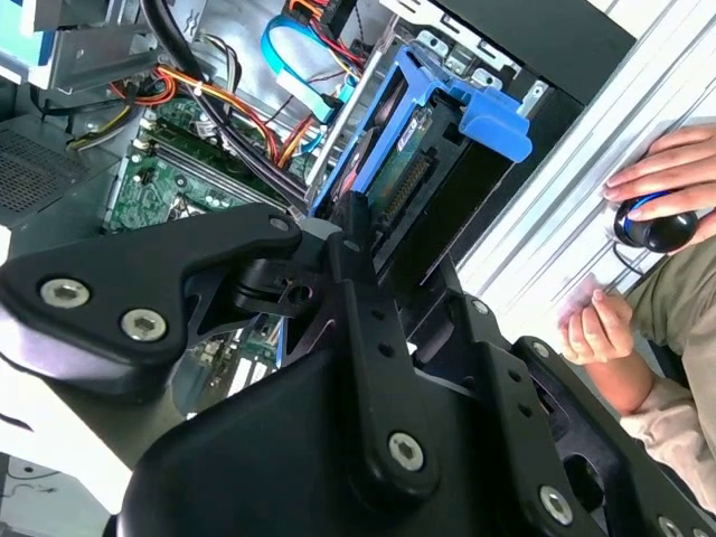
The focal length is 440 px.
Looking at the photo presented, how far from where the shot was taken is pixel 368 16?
0.35 meters

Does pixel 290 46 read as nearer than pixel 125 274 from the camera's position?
No

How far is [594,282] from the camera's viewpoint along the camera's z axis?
1.563 ft

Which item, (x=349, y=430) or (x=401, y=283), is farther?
(x=401, y=283)

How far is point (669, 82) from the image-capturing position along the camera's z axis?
1.235ft

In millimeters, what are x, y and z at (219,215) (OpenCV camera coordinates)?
(-32, -12, 102)

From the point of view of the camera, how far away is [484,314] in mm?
123

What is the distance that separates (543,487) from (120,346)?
6.9 centimetres

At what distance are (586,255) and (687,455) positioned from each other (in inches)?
13.74

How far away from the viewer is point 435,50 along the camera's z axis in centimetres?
22.5

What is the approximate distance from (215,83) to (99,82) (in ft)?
0.40

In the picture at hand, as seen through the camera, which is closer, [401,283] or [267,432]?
[267,432]

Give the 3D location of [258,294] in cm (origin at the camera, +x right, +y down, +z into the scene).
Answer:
(-2.4, 0.7, 11.0)

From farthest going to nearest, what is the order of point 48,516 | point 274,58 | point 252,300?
1. point 48,516
2. point 274,58
3. point 252,300

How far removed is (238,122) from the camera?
0.37 meters

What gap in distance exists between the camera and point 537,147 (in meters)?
0.23

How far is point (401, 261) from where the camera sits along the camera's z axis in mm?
132

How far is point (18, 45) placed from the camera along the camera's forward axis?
217 millimetres

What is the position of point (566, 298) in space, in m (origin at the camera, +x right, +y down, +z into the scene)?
(0.233, 0.036, 0.489)

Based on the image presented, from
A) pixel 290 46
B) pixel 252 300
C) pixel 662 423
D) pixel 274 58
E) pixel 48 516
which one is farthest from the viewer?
pixel 48 516

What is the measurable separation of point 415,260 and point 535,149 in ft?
0.46

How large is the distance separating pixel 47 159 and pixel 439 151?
0.37 m

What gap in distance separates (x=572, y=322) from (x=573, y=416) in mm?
418
